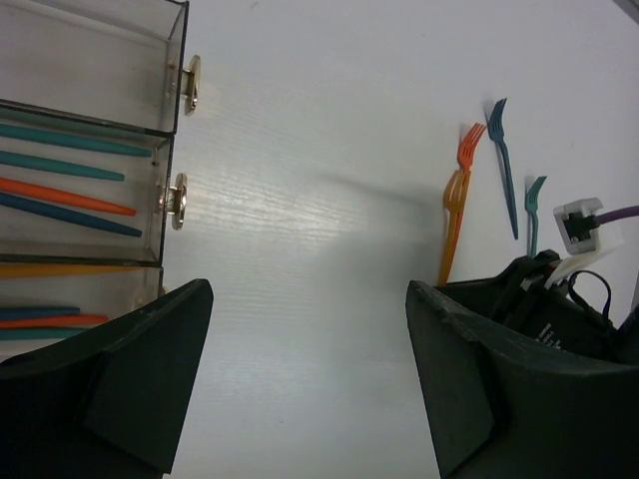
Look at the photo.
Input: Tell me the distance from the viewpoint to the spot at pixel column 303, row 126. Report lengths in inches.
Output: 13.2in
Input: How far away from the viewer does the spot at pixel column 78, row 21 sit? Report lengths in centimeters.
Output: 25.1cm
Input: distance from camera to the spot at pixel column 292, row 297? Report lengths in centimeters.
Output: 35.0cm
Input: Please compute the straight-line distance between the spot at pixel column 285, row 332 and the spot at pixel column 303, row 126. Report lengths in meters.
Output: 0.185m
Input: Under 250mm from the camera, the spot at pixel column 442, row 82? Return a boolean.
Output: false
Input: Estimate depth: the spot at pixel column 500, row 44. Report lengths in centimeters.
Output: 44.6cm
